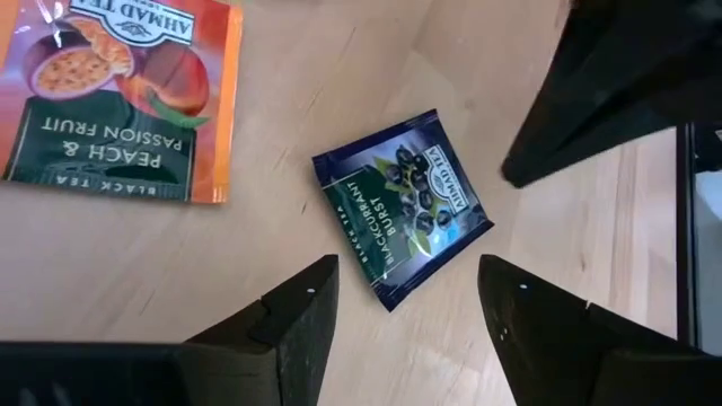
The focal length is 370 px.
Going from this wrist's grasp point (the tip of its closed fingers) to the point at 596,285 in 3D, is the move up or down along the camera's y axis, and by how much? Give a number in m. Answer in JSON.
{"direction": "down", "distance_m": 0.030}

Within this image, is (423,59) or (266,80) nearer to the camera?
(266,80)

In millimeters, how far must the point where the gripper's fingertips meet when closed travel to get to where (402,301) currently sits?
43

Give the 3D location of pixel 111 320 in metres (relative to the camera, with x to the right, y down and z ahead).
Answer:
(-0.070, 0.032, 0.100)

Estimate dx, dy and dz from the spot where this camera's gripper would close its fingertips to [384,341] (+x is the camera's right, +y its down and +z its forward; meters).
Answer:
(-0.002, 0.033, 0.033)

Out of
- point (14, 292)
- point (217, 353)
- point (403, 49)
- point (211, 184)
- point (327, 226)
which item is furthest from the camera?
point (403, 49)

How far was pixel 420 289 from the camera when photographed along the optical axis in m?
0.156

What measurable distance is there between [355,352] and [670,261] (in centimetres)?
28.6

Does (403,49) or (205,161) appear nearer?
(205,161)

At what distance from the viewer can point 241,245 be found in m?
0.122

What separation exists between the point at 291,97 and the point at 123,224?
0.241 ft

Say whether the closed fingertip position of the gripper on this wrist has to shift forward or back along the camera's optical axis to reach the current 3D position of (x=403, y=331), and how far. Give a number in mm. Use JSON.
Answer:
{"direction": "forward", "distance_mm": 38}

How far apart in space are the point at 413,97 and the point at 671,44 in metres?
0.096

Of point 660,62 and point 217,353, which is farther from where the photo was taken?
point 660,62

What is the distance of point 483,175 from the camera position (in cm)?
19.0

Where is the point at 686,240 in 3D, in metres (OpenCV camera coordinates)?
(0.269, 0.029, 0.301)

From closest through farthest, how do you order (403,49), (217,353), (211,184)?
(217,353), (211,184), (403,49)

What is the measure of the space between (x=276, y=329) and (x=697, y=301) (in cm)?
36.2

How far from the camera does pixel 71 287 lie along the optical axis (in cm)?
9.7

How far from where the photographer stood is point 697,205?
32.8cm

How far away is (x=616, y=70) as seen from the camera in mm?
119

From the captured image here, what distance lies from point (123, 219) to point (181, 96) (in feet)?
0.140

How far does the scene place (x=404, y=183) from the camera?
156 millimetres

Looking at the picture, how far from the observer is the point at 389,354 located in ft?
0.466

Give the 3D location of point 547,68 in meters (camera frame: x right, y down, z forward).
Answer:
(0.125, -0.094, 0.246)

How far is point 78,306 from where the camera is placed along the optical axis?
3.81 inches

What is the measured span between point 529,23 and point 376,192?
7.41 inches
